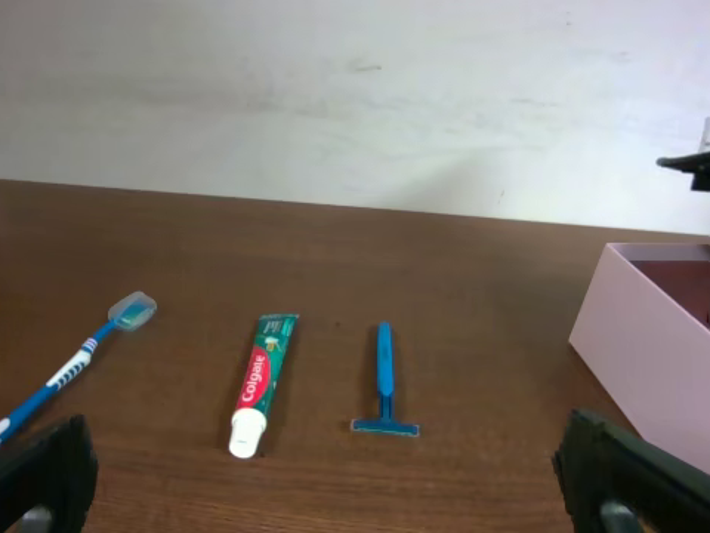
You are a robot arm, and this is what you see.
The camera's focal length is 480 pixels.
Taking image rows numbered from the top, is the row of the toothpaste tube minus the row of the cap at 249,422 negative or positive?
negative

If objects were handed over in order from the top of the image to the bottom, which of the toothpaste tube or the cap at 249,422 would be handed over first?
the toothpaste tube

